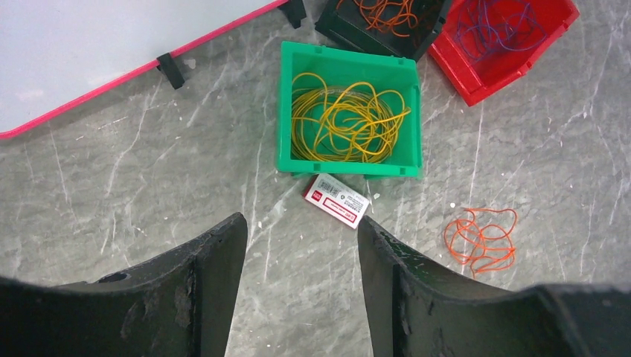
The left/right gap between the gripper fingers and the whiteboard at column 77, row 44 measures 0.20 m to the left.
Compared with the fingertips, the small red-and-white box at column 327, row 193 sits off to the side by 0.02 m to the right.
